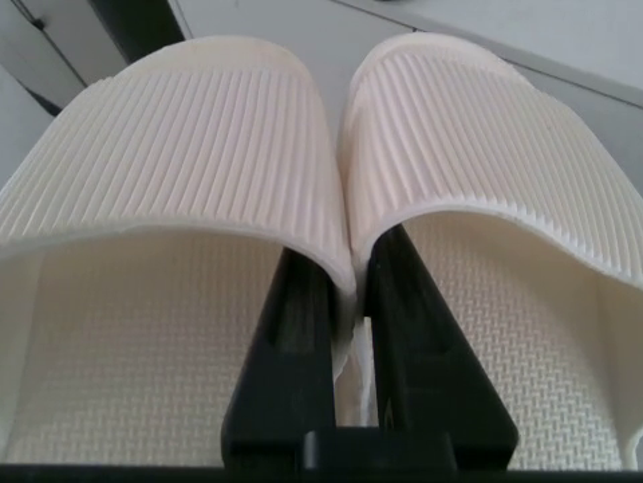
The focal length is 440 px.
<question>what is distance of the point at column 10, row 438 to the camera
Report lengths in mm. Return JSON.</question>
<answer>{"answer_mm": 117}</answer>
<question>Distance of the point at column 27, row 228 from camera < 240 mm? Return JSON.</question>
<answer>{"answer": true}</answer>
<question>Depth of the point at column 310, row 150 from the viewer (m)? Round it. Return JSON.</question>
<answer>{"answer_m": 0.12}</answer>
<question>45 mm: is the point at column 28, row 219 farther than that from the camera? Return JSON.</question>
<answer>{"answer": true}</answer>
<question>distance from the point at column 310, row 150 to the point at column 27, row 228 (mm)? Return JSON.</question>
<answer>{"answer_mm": 70}</answer>
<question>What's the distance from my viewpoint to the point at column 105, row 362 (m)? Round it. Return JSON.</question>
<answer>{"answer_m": 0.13}</answer>
